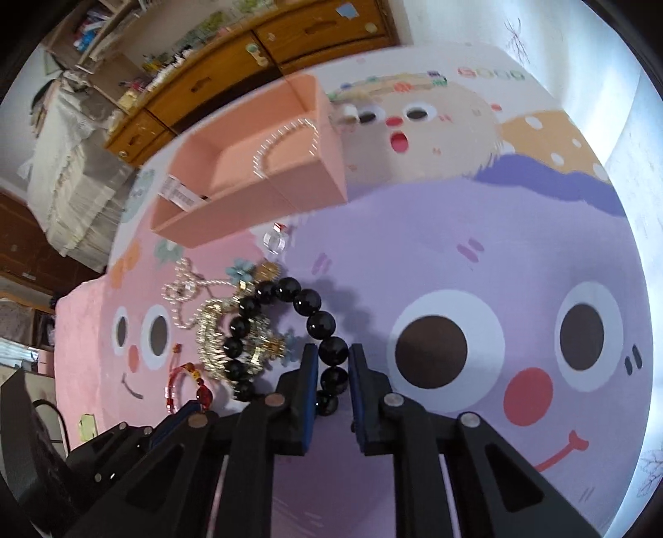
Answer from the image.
Is point (334,349) nearer the camera than point (437,431), or is it the reverse?
Answer:
Point (437,431).
Is point (436,422) nearer the camera than point (333,343), or is it the reverse?
Answer:
Point (436,422).
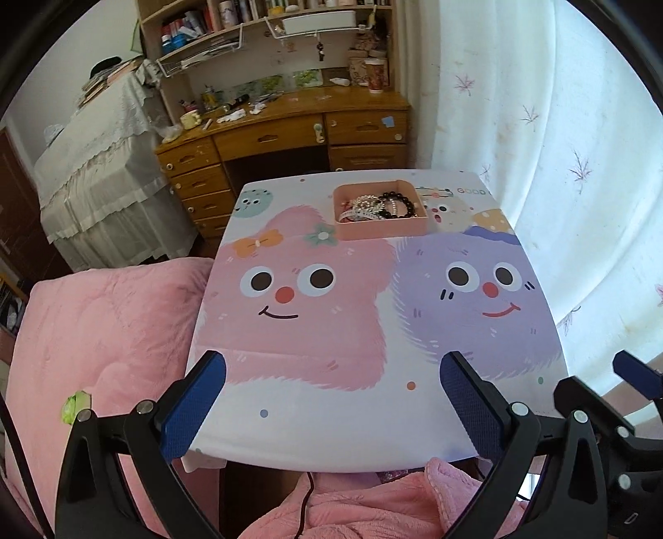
Is point (167,251) nearer the camera than point (233,353), or is it the reverse?
Answer:
Point (233,353).
Is point (361,272) nearer the camera than point (297,421), or is it the reverse?
Answer:
Point (297,421).
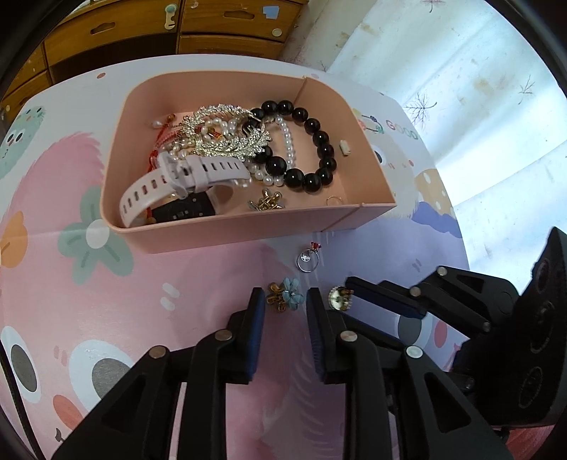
Is point (196,320) nearer the camera than point (259,321), or is it the reverse?
Answer:
Point (259,321).
Is point (144,333) nearer the camera than point (415,141), or is it the reverse?
Answer:
Point (144,333).
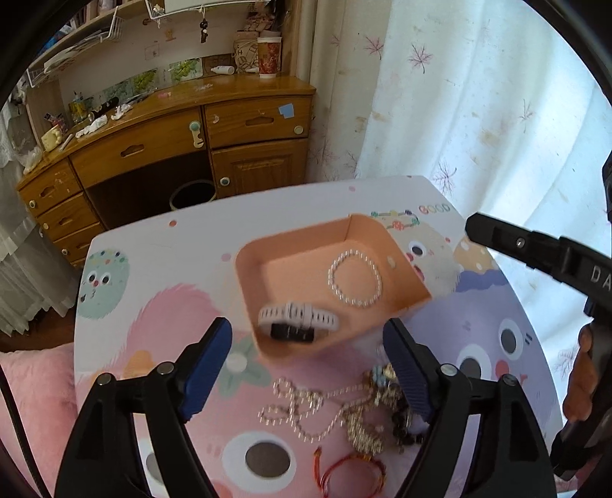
Is point (146,105) nearer the camera than point (301,459), or is it the reverse?
Answer:
Point (301,459).
Is point (407,375) nearer the camera than point (187,80), or is it the reverse?
Answer:
Point (407,375).
